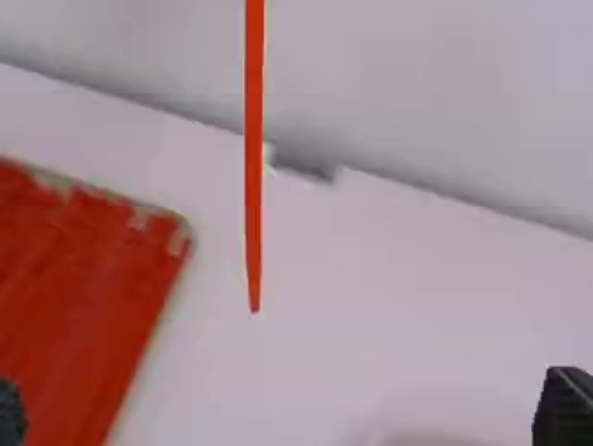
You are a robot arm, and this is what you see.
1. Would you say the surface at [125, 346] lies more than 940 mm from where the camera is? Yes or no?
no
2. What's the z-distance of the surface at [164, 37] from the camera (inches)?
The depth is 25.3 in.
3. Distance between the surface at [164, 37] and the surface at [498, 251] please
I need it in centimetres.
I'd say 37.4 cm.
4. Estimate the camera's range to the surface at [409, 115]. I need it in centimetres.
Its depth is about 64.9 cm.
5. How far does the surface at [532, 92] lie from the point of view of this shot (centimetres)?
I'd say 60.1 cm.
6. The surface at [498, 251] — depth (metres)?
It's roughly 0.657 m from the lens.
